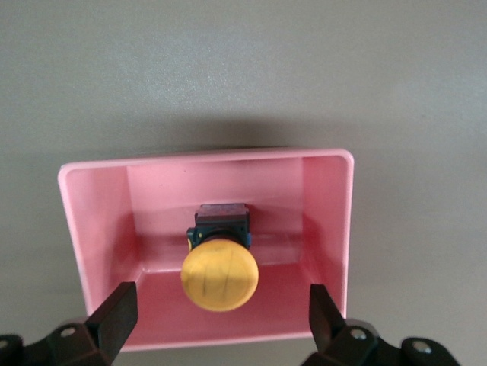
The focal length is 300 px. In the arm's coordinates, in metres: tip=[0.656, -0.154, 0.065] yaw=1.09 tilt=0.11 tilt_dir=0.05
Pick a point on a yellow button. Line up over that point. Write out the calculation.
Yellow button: pixel (218, 271)
Spot straight below the gripper: (226, 291)
Error right in the picture ≈ -0.004 m
Error up in the picture ≈ 0.022 m
Picture right, in the arm's axes = (cos(yaw), sin(yaw)) = (cos(1.09), sin(1.09)) = (0.462, 0.887)
Picture up, in the arm's axes = (-sin(yaw), cos(yaw)) = (-0.887, 0.462)
Move = error right * picture right + error up * picture up = -0.004 * (0.462, 0.887) + 0.022 * (-0.887, 0.462) = (-0.021, 0.007) m
Target = tip + move = (0.656, -0.154) + (-0.021, 0.007) = (0.635, -0.147) m
Distance to move = sqrt((-0.021)^2 + 0.007^2) = 0.022 m
Lined up to begin with (within 0.02 m)? 0.022 >= 0.02, so no
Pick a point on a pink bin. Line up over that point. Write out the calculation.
Pink bin: pixel (131, 207)
Spot straight below the gripper: (226, 291)
Error right in the picture ≈ -0.067 m
Error up in the picture ≈ 0.033 m
Picture right, in the arm's axes = (cos(yaw), sin(yaw)) = (cos(1.09), sin(1.09)) = (0.462, 0.887)
Picture up, in the arm's axes = (-sin(yaw), cos(yaw)) = (-0.887, 0.462)
Move = error right * picture right + error up * picture up = -0.067 * (0.462, 0.887) + 0.033 * (-0.887, 0.462) = (-0.060, -0.044) m
Target = tip + move = (0.656, -0.154) + (-0.060, -0.044) = (0.596, -0.198) m
Distance to move = sqrt((-0.060)^2 + (-0.044)^2) = 0.074 m
Lined up to begin with (within 0.02 m)? 0.074 >= 0.02, so no
